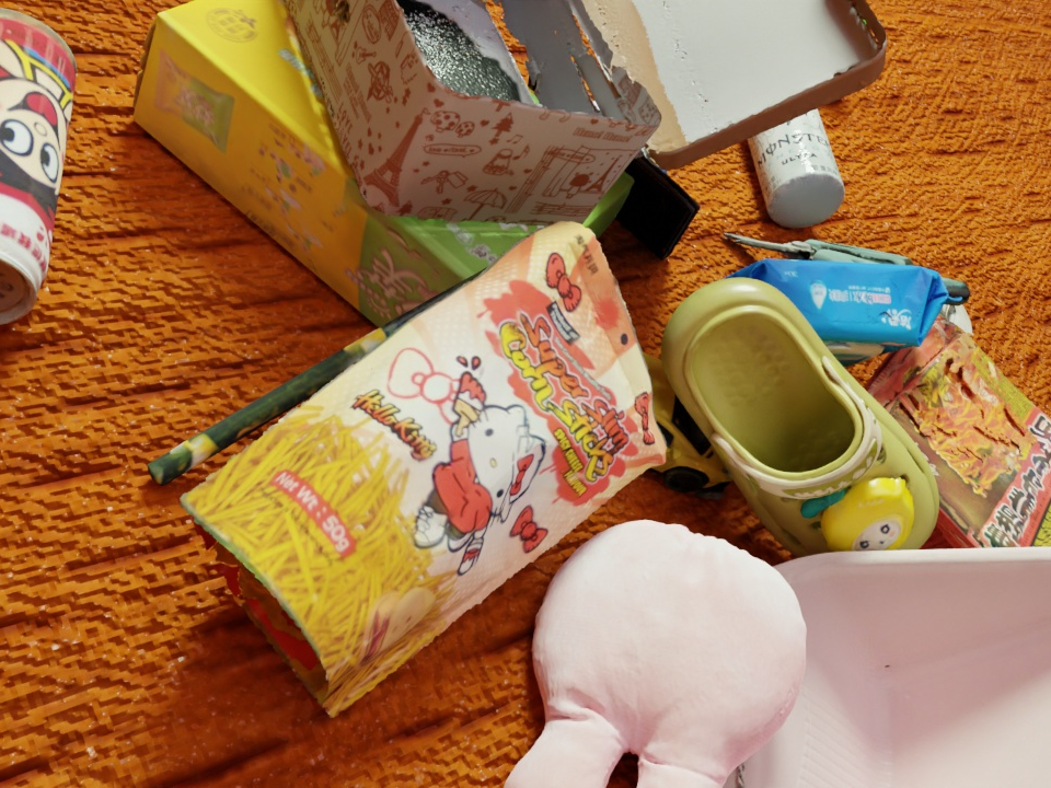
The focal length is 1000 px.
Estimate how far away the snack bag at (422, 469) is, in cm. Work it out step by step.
Edge pixels: (247, 613), (629, 313)
Actual size across the view: about 20.2 cm
Apparent size = sqrt((629 - 247)^2 + (613 - 313)^2) = 486 px
Depth = focal length * actual size / apparent size = 1000 * 20.2 / 486 = 41.6 cm
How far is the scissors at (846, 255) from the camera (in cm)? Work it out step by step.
Edge pixels: (726, 233), (968, 300)
Actual size across the view: about 17.1 cm
Apparent size = sqrt((968 - 726)^2 + (300 - 233)^2) = 251 px
Depth = focal length * actual size / apparent size = 1000 * 17.1 / 251 = 68.1 cm
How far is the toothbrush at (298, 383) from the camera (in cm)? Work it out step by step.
Edge pixels: (148, 473), (480, 274)
Actual size across the view: about 16.6 cm
Apparent size = sqrt((480 - 148)^2 + (473 - 274)^2) = 387 px
Depth = focal length * actual size / apparent size = 1000 * 16.6 / 387 = 42.9 cm
